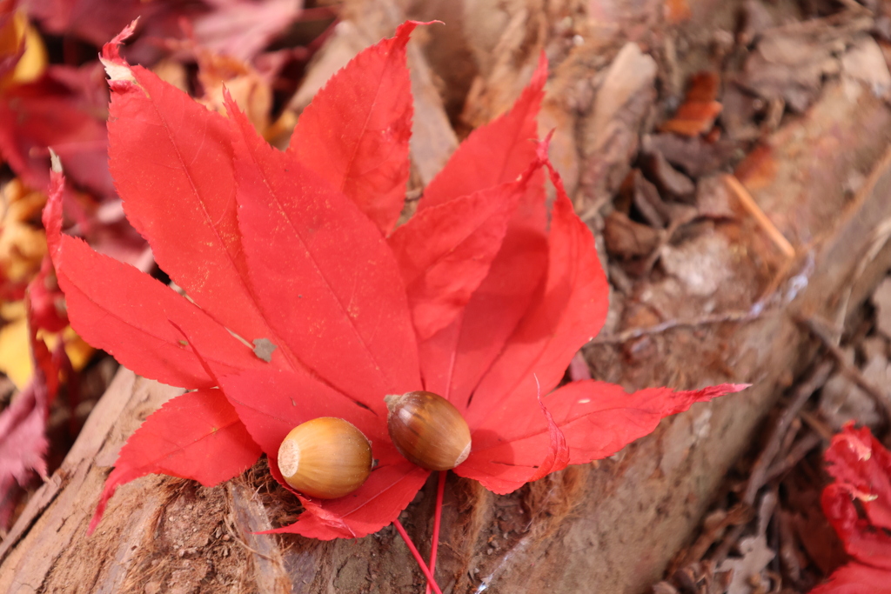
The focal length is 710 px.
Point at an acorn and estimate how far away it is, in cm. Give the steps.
Position in the image: (325, 457)
Edges: (278, 457), (371, 457)
Apparent size = 371 - 278 = 93 px
Real size ~ 1.7 cm
Distance from the camera = focal length * real size / apparent size = 710 * 1.7 / 93 = 13.0 cm
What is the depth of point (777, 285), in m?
0.192
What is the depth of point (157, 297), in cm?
14.0
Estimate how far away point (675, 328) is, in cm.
18.8
